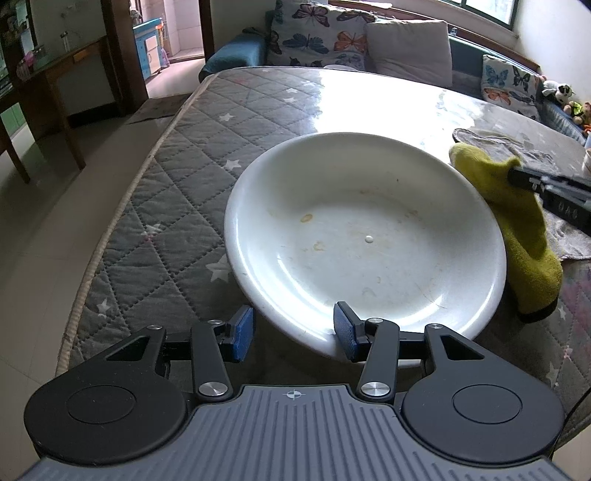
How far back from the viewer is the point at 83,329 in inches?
6.93

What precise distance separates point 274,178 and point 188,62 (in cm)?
352.2

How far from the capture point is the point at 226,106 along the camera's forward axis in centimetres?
39.6

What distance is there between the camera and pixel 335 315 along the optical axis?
0.446 feet

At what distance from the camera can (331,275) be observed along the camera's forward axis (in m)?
0.207

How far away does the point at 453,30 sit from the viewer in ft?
4.393

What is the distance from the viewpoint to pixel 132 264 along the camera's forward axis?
217mm

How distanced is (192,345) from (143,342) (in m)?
0.019

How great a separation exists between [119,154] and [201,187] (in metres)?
1.667

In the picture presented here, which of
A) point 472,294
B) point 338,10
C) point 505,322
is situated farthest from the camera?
point 338,10

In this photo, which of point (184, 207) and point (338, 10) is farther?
point (338, 10)

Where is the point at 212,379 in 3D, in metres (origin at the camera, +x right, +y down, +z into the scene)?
(-0.022, 0.037, 0.066)

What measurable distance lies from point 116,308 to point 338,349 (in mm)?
179

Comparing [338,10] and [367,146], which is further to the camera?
[338,10]

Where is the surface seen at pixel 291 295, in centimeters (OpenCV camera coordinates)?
(-0.1, 3.3, 17.9)

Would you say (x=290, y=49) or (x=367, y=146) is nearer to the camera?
(x=367, y=146)

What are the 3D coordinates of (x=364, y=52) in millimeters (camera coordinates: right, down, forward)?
(431, -1158, 1356)

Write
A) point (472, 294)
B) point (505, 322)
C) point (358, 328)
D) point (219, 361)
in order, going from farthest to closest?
1. point (505, 322)
2. point (472, 294)
3. point (358, 328)
4. point (219, 361)

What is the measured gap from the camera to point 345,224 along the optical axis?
23.7 centimetres

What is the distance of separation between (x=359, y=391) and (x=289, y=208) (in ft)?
0.617

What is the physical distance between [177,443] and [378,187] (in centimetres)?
26.1

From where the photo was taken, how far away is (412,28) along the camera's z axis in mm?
1178

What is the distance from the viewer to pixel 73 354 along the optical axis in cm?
16.1
